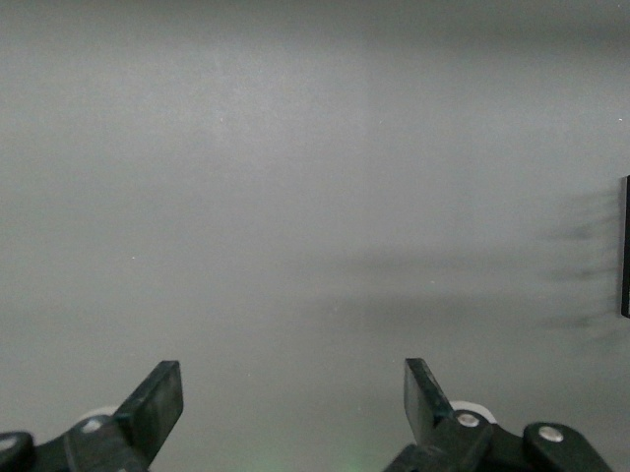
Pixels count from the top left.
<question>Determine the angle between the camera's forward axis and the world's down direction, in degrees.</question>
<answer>10°</answer>
